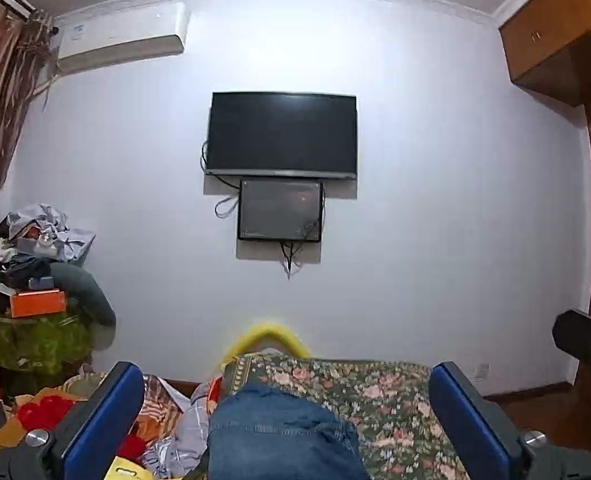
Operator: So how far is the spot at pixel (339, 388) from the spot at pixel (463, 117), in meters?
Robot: 1.651
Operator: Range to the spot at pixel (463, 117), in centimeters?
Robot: 174.7
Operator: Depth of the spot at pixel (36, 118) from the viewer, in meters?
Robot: 1.665
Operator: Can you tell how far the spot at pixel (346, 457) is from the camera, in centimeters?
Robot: 42.5
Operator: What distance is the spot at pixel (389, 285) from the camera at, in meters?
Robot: 1.722
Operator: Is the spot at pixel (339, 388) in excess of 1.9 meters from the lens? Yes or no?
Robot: no
